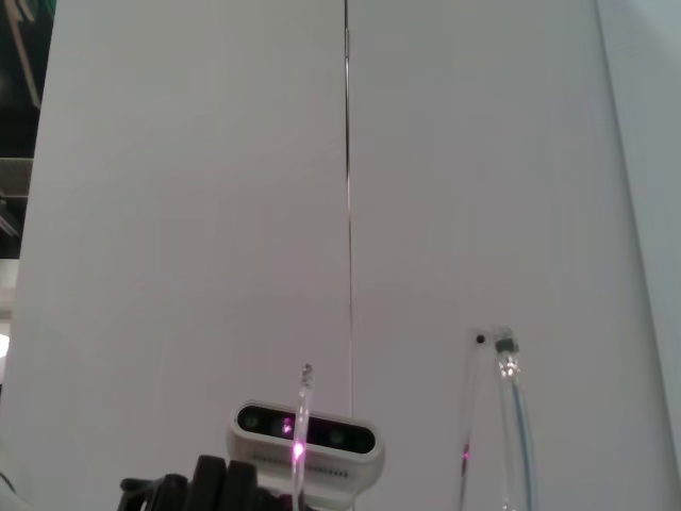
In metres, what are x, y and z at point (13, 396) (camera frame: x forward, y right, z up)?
(0.730, -0.375, -0.157)

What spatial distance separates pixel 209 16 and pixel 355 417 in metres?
0.560

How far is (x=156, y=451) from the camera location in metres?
0.717

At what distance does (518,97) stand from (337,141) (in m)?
0.239

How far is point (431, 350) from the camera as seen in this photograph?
0.752 m

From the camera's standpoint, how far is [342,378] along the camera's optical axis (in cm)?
74.3

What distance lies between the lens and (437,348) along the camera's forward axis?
75.2cm

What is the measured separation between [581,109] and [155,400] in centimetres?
62.9

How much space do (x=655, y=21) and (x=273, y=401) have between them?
605 millimetres

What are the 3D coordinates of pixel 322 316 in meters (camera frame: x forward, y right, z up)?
(0.765, -0.029, -0.071)

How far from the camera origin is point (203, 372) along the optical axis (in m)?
0.745

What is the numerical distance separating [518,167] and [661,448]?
0.359 m

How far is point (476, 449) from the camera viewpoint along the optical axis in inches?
28.23

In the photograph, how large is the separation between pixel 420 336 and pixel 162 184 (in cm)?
37.3

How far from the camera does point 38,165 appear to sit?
821mm

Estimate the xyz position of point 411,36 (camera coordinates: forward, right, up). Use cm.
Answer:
(85.7, 8.4, 29.1)

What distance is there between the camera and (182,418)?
72.8 cm

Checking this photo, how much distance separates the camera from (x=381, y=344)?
0.754 m
